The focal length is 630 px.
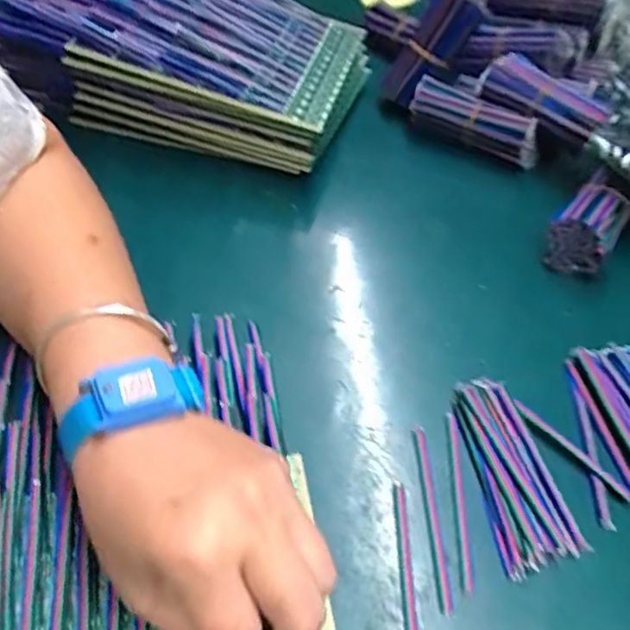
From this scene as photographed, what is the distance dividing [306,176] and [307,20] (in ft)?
0.52

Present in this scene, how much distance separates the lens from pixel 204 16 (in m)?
0.50

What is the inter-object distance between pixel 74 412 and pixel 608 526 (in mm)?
264

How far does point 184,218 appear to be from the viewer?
490 mm

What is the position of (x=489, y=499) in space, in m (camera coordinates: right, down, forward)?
(0.089, 0.094, 0.319)

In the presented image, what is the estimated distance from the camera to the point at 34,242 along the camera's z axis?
1.075ft

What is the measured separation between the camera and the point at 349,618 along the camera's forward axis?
28.7cm

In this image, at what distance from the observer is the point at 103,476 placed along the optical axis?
9.63 inches

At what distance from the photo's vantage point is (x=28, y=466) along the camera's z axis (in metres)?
0.31

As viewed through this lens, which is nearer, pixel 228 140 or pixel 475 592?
pixel 475 592

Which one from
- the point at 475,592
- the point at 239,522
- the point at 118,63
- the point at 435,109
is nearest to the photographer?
the point at 239,522

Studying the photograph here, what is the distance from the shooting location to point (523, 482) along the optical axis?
1.058ft

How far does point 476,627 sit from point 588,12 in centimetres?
55.0

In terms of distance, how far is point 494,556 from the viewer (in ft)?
0.99

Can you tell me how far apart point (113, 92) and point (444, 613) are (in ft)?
1.39

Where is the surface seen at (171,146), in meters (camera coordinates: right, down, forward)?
(-0.116, -0.136, 0.505)

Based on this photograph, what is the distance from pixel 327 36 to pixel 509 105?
165 mm

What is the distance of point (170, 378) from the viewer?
271 mm

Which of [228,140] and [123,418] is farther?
[228,140]

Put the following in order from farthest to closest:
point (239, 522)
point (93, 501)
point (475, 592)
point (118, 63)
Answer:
point (118, 63)
point (475, 592)
point (93, 501)
point (239, 522)

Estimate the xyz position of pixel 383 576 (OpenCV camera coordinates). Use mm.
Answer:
(33, 125, 299)

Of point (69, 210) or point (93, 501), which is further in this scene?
point (69, 210)

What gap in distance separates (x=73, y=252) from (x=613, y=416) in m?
0.31
